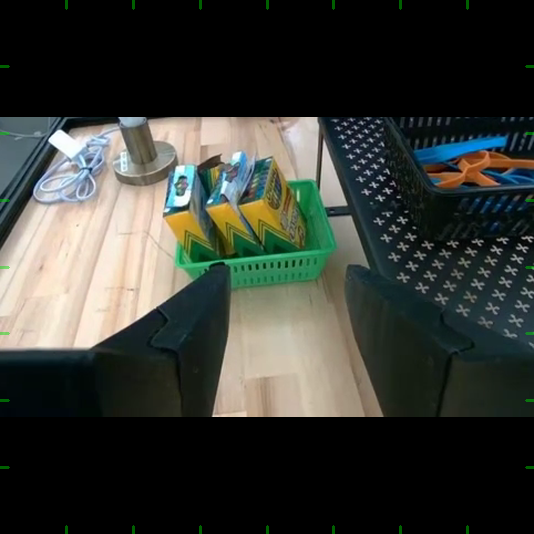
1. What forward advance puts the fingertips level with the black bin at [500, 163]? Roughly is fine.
~19 cm
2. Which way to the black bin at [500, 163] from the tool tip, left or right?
right
